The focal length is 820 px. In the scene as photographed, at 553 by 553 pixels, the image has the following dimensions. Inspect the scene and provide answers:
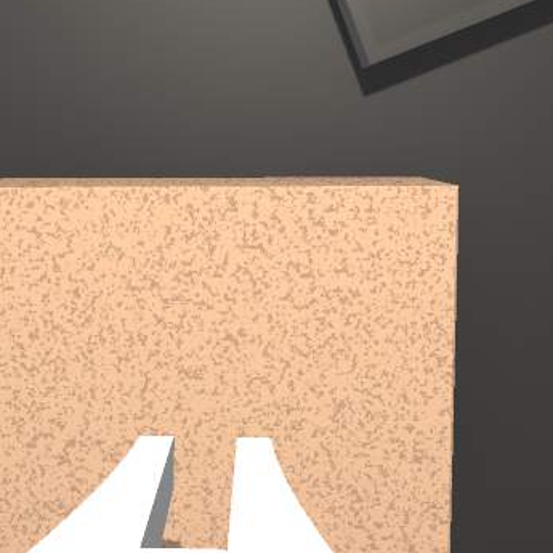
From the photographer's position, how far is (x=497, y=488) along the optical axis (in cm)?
28.9

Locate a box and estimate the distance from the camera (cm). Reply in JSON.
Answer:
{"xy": [205, 351], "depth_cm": 22.4}

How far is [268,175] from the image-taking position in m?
0.269

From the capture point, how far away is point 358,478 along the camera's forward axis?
0.231m

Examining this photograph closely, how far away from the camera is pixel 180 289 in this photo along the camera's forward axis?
22.1 centimetres

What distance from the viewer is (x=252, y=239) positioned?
0.219 meters

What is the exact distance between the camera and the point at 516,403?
28.4cm

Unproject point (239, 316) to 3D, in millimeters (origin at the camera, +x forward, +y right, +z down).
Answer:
(222, -10, 11)

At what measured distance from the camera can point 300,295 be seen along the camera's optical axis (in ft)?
0.728

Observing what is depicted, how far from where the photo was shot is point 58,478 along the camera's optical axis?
0.750 feet
